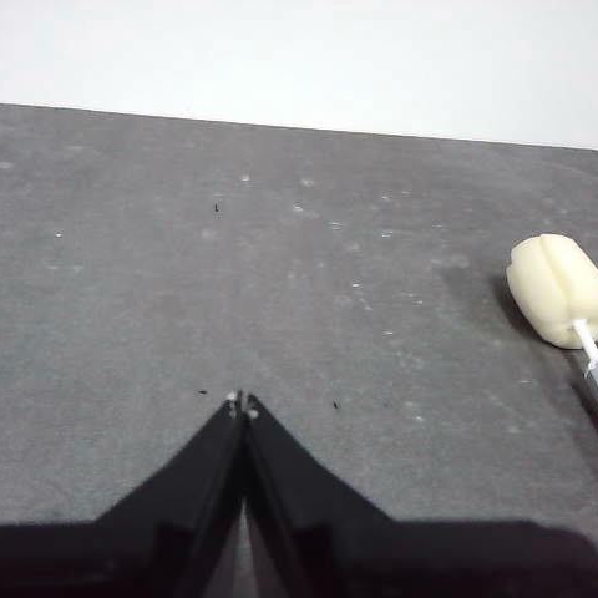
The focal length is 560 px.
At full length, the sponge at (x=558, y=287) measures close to 3.2 inches.
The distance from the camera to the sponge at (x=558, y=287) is 14.2 inches.
